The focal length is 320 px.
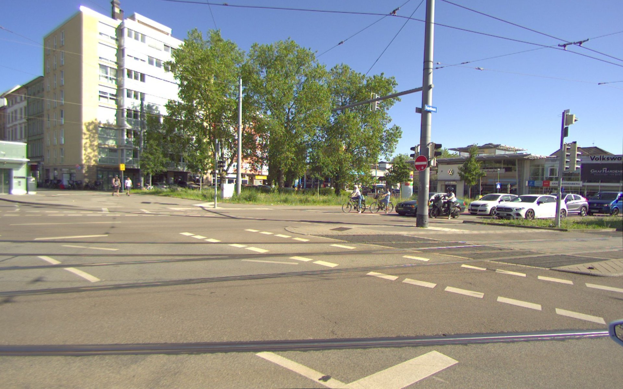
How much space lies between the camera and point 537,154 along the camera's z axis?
176ft

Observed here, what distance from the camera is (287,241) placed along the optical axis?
893 cm

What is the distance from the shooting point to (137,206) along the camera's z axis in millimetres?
20993

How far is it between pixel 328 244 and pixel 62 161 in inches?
2064

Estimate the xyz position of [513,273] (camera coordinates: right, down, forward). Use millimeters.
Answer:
(3855, 1429, 6162)

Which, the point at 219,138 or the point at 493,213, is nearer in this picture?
the point at 493,213

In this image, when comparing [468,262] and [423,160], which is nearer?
[468,262]

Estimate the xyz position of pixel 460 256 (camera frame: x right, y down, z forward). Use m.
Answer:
(3.49, 1.38, 7.62)

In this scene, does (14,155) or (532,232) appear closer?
(532,232)

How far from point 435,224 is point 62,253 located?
12739 millimetres

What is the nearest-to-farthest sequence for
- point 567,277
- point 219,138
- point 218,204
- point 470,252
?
1. point 567,277
2. point 470,252
3. point 218,204
4. point 219,138

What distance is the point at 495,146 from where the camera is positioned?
6094 cm

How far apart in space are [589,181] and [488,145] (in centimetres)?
1716

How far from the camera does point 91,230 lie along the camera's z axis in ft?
32.0

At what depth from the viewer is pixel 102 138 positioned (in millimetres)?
44297

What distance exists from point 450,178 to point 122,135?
180 feet

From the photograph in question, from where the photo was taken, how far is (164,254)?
22.6 ft

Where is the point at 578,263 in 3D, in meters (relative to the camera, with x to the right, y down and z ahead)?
(5.94, 1.43, 7.17)

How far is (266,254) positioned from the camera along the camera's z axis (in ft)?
23.6

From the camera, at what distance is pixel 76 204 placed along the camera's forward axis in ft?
65.6

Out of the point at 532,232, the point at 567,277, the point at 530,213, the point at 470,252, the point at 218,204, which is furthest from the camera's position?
the point at 218,204

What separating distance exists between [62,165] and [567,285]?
190 ft

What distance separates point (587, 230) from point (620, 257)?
6689 millimetres
